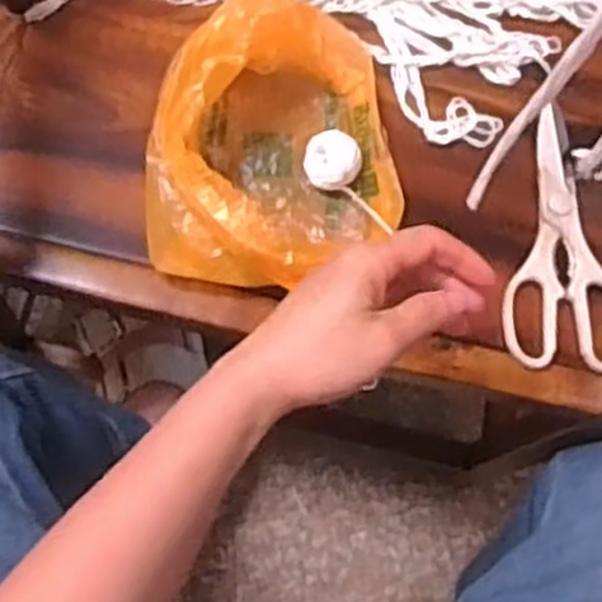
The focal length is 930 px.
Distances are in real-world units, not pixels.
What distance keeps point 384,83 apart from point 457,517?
0.555 metres

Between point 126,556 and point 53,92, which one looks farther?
point 53,92

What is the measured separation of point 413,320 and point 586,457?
29.1 centimetres

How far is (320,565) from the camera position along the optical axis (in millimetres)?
1035

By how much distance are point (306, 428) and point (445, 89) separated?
49.3cm

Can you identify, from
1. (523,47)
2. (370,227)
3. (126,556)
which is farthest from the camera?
(523,47)

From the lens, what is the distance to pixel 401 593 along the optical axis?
103.2cm

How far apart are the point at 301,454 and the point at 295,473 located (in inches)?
0.89

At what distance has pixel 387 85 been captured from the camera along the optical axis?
69.9 centimetres

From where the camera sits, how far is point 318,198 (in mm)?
675

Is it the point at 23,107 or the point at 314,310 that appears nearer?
the point at 314,310

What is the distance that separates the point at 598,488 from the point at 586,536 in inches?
1.60

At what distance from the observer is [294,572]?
103.1cm

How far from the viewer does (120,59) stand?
2.263ft

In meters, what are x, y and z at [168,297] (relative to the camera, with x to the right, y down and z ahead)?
(-0.092, -0.002, 0.640)

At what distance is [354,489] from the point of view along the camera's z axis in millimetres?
1060

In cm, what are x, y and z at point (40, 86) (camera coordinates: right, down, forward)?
(-19.9, -16.3, 68.6)

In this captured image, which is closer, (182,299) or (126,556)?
(126,556)

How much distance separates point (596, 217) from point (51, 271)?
0.396 meters

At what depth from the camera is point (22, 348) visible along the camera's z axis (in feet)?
2.944

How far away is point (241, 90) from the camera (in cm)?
69.0

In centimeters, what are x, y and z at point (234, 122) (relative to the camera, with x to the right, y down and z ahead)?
(-5.0, -13.3, 68.0)

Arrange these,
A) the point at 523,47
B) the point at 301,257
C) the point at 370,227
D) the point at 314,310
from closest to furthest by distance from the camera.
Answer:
1. the point at 314,310
2. the point at 301,257
3. the point at 370,227
4. the point at 523,47
